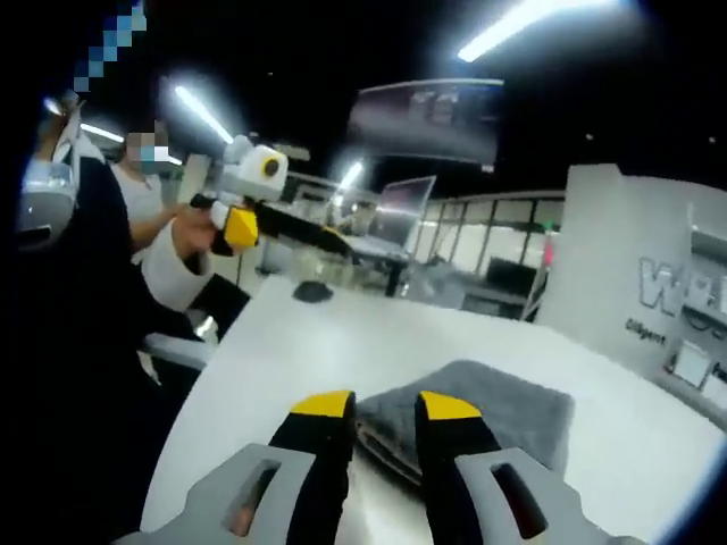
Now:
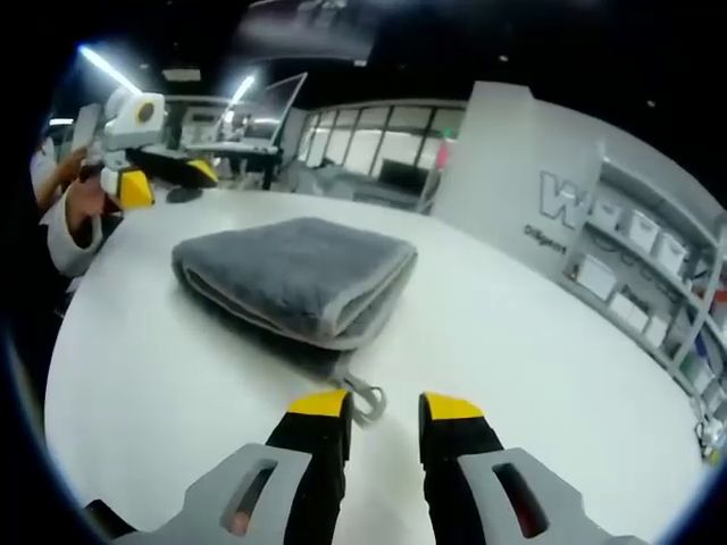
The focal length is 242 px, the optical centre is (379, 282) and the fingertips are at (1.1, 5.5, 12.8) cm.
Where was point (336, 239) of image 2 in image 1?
[507, 394]
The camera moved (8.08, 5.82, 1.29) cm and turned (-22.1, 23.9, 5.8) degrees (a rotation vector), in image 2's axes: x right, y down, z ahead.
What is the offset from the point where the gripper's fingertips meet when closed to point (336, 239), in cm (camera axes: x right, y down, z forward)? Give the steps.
Same point in image 1: (507, 394)
Lens distortion: too large to triangulate
Depth by eye ≈ 23.2 cm
Right of the camera ≈ -4.2 cm
Down from the camera ≈ -4.3 cm
Offset = (right, down, depth) − fingertips = (-4.2, -4.3, 23.2) − (1.1, 5.5, 12.8) = (-5.3, -9.8, 10.4) cm
Between the fingers? no
